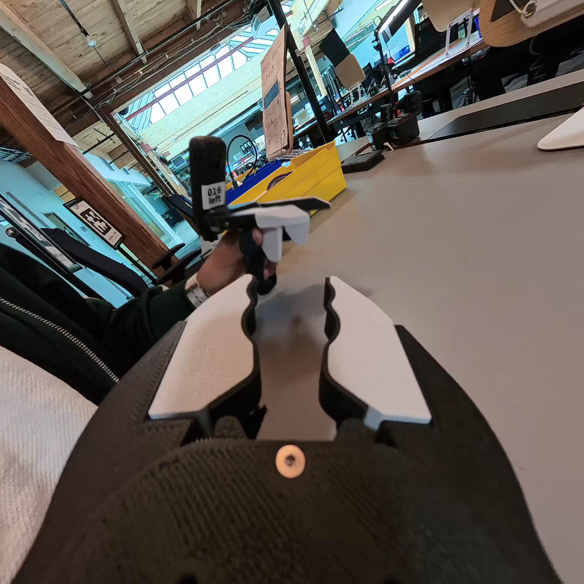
Q: Which is at a greater distance from the camera, the surface at (582,78) or the surface at (24,233)?
A: surface at (24,233)
Q: what is distance between the surface at (260,225) and the surface at (32,199)
Answer in millimeters. No need to be exact. Number only.
A: 6254
Q: closer to camera: the surface at (260,225) or the surface at (32,199)?
A: surface at (260,225)
